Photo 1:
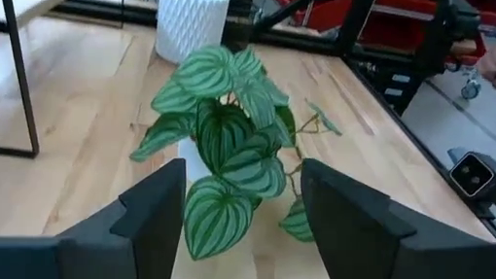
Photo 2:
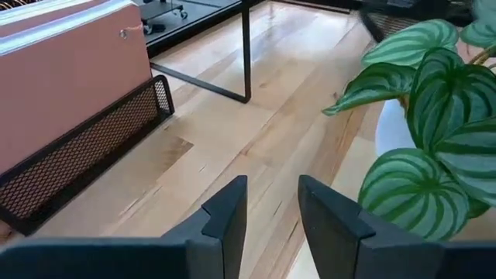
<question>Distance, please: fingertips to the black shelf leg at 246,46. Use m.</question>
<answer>About 0.214 metres</answer>
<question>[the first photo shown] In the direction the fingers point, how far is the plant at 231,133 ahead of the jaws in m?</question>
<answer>About 0.156 metres</answer>
